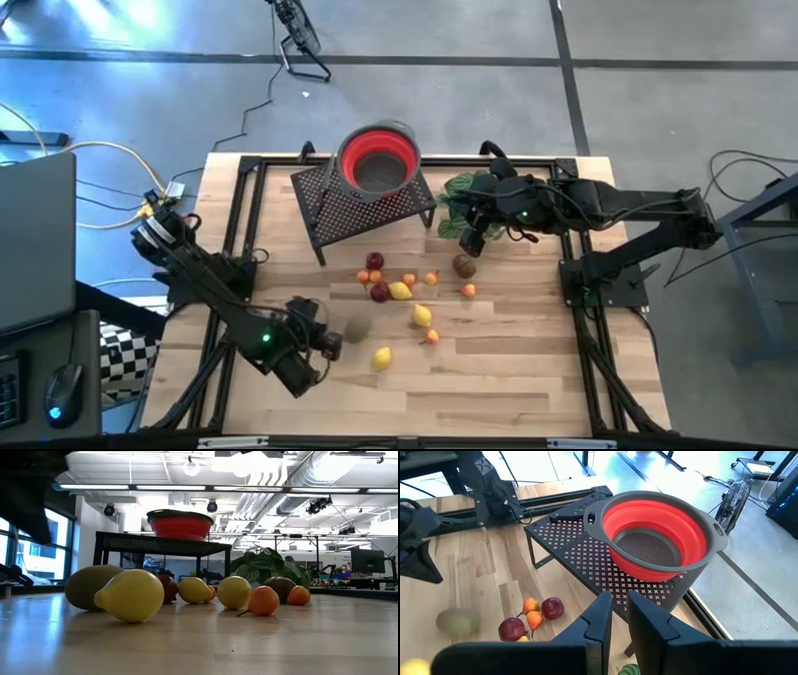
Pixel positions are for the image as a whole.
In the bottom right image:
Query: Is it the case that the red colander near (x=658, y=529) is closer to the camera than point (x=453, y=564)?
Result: yes
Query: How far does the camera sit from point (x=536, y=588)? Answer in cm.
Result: about 47.9 cm
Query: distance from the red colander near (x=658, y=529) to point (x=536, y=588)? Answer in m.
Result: about 0.310 m
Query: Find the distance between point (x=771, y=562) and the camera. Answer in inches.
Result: about 74.2 in
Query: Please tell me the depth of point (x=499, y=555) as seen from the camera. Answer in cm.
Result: about 52.7 cm
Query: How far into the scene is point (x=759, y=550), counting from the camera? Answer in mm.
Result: about 1967 mm
